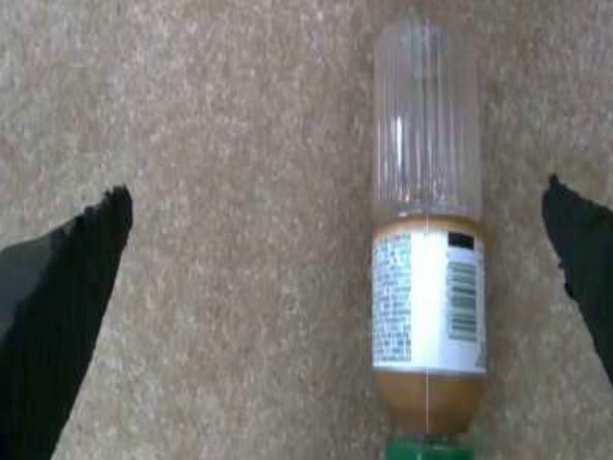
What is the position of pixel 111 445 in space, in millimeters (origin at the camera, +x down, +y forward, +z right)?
(83, 262, -100)

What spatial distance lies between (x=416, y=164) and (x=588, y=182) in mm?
115

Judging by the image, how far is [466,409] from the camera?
222 mm

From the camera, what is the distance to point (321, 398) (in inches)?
10.44

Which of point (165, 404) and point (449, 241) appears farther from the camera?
point (165, 404)

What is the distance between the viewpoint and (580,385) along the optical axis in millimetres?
265

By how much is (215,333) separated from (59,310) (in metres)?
0.181

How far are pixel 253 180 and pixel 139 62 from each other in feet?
0.287

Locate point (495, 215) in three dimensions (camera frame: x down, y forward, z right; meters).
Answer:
(-0.006, 0.279, 0.104)

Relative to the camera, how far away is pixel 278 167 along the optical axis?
0.285m

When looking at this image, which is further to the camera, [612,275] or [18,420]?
[612,275]

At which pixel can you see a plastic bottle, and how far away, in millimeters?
[429, 250], 224 millimeters

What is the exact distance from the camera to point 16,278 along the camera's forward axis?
8.8 cm

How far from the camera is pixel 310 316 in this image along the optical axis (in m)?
0.272

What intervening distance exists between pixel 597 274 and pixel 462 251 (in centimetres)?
11.7

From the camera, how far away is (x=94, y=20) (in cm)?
30.0

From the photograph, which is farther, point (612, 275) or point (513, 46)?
point (513, 46)

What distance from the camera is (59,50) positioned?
0.975ft
